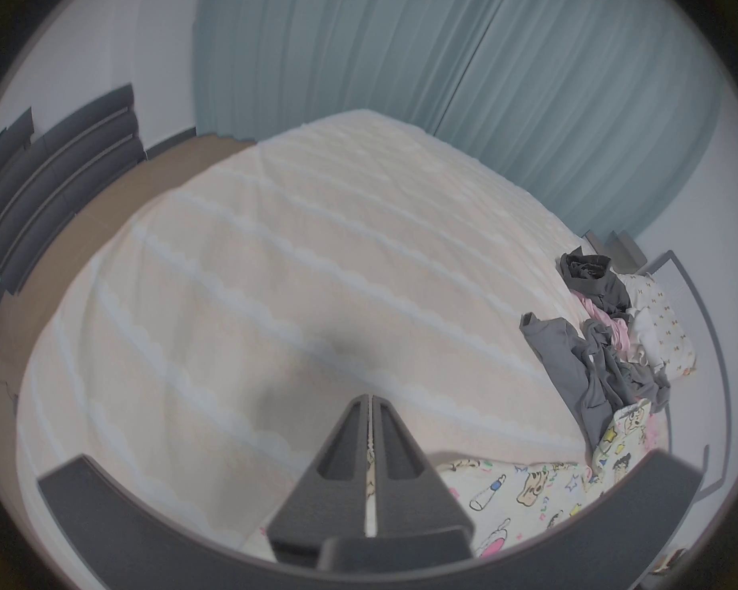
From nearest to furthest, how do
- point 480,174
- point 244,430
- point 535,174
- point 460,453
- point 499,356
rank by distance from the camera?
point 244,430 → point 460,453 → point 499,356 → point 480,174 → point 535,174

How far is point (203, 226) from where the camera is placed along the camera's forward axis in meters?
0.183

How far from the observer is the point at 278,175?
0.264m

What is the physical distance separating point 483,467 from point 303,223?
29.1 cm

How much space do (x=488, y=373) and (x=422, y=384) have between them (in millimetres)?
80

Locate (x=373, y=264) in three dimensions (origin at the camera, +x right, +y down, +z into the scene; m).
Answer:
(0.005, -0.033, 0.220)

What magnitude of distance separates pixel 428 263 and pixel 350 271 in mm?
101

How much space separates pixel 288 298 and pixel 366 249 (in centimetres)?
10.4

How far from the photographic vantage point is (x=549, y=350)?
0.700 ft

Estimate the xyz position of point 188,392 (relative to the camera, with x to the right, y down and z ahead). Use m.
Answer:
(-0.126, 0.069, 0.108)

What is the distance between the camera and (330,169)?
30.9cm

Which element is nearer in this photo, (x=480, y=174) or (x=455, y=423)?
(x=455, y=423)

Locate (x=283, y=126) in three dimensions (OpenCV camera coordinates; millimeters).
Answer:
(-535, -1051, 1005)

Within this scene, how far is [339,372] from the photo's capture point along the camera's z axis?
0.151m

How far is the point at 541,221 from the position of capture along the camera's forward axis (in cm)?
54.8

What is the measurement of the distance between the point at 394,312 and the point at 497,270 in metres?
0.202

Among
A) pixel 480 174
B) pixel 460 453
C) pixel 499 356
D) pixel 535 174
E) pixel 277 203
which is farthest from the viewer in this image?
pixel 535 174

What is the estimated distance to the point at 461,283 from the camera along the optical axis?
0.800 ft

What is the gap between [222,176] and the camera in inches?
9.28

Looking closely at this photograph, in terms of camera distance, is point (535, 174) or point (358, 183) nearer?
point (358, 183)

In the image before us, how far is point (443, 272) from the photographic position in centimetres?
24.5

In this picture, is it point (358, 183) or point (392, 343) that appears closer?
point (392, 343)

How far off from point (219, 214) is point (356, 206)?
6.84 inches
